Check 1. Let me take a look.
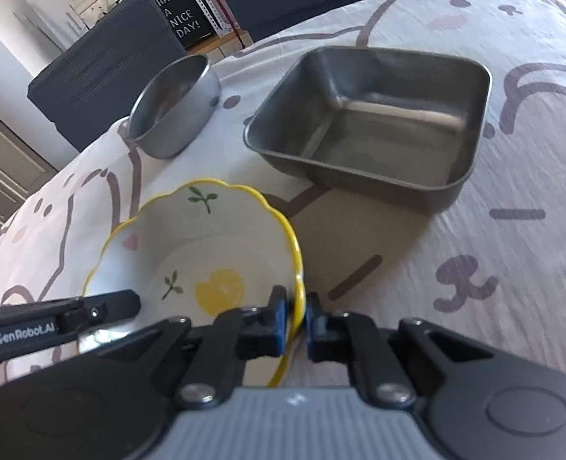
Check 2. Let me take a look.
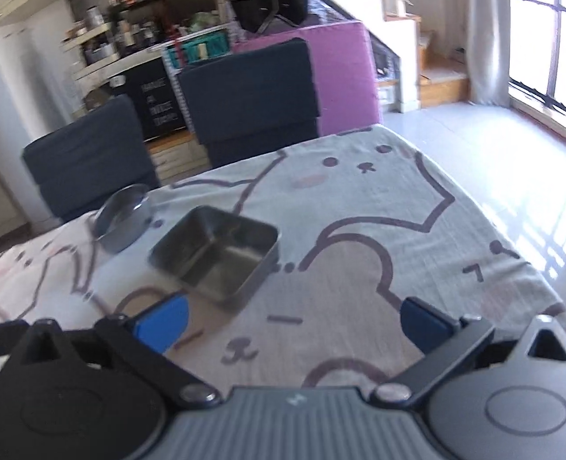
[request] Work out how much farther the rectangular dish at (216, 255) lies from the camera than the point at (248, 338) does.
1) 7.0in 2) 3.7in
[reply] 2
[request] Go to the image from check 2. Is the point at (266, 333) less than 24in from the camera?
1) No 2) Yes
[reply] 2
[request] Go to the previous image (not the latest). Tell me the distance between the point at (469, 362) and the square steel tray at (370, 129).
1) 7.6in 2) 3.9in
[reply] 1
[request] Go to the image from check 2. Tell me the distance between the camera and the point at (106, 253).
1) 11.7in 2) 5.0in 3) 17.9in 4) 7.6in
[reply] 3
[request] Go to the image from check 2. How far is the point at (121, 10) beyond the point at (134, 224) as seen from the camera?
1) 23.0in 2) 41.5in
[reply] 2
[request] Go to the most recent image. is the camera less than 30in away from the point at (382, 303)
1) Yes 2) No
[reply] 1
